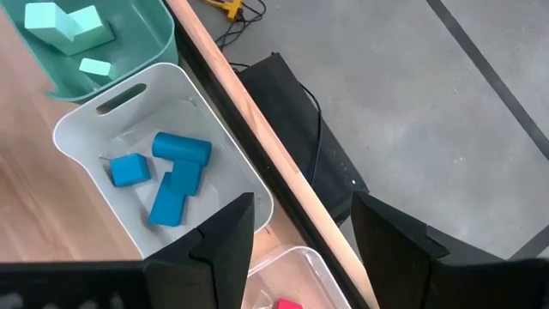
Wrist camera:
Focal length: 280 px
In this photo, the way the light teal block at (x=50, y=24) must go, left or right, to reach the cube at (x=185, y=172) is right.
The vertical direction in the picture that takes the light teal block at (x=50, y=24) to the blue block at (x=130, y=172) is down.
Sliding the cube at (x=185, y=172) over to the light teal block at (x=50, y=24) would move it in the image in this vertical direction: up.
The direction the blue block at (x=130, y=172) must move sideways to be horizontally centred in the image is right.
